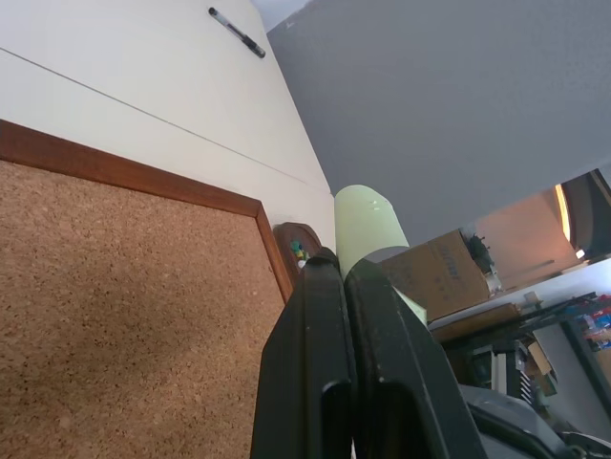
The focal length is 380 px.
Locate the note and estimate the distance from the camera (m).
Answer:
(368, 224), 0.099 m

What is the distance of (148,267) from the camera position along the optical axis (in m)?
0.181

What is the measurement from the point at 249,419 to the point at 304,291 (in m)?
0.151

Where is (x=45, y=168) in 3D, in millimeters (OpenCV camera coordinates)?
(-108, -26, 154)

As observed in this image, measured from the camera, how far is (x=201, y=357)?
0.612ft

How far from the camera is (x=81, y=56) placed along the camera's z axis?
8.92 inches

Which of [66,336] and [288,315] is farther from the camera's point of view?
[66,336]

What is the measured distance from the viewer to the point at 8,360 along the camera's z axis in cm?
11.4

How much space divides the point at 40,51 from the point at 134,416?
19.4 cm

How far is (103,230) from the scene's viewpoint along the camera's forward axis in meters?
0.167

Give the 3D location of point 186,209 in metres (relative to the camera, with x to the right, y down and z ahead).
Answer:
(-0.073, -0.013, 0.229)

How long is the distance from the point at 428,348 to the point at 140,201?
17.5cm

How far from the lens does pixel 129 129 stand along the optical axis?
238 mm

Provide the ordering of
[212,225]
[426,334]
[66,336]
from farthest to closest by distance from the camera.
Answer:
[212,225] → [66,336] → [426,334]

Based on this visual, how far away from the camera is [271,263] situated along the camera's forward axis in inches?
11.78

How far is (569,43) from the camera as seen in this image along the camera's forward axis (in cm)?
67.7

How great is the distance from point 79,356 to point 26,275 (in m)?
0.034

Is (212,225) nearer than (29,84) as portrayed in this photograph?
No
